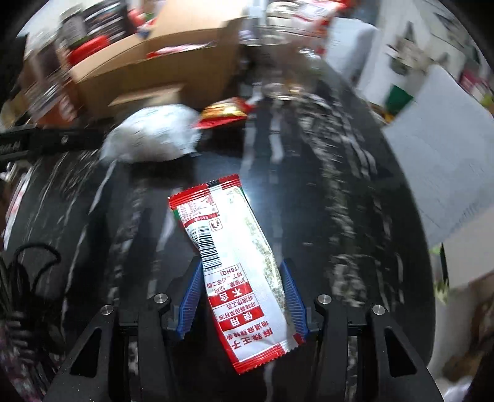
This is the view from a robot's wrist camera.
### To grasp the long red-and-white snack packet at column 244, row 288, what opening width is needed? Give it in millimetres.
I'd say 46 mm.

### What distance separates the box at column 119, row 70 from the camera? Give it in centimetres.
I'd estimate 15.7 cm.

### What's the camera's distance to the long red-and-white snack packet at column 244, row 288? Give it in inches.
Close to 4.2 in.

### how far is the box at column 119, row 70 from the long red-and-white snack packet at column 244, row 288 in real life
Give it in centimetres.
Best guess: 28.6 cm.

